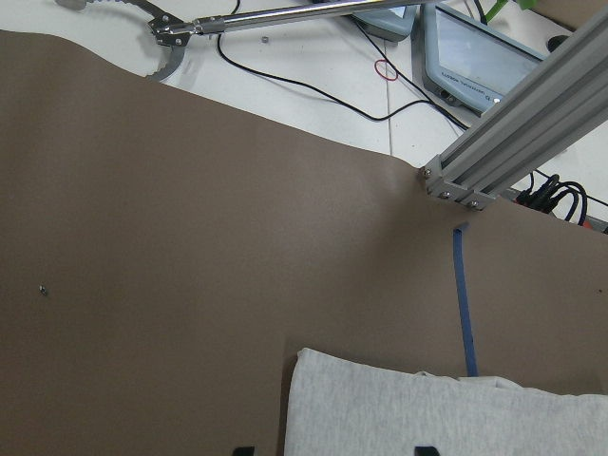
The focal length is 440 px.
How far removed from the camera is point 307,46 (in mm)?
622

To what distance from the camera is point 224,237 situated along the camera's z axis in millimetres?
313

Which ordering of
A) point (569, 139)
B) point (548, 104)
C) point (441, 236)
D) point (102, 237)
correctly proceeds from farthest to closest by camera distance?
point (441, 236), point (569, 139), point (548, 104), point (102, 237)

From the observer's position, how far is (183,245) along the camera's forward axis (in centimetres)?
29.8

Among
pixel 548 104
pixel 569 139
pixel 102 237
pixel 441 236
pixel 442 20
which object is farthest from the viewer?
pixel 442 20

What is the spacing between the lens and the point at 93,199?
288 millimetres

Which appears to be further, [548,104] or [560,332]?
[560,332]

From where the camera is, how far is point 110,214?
0.288 meters

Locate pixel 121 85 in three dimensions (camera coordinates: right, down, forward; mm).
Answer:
(-139, -110, 336)

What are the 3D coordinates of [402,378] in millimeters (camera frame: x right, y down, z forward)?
(70, 106, 315)

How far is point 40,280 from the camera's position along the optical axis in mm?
253

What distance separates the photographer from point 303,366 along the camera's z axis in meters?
0.290

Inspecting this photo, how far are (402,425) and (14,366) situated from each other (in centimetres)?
23.7

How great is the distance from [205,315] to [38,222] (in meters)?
0.116

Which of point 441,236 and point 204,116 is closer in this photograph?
point 204,116

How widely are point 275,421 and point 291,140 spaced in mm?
224

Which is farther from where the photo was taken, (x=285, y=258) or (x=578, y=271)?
(x=578, y=271)

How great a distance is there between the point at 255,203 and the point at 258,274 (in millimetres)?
57

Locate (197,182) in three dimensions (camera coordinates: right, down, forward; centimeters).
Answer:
(-7.9, -3.5, 32.4)

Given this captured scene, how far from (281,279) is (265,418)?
92 mm

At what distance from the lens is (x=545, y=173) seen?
70.3 cm

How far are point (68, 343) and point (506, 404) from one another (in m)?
0.312

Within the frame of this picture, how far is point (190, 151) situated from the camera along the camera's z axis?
1.098 feet
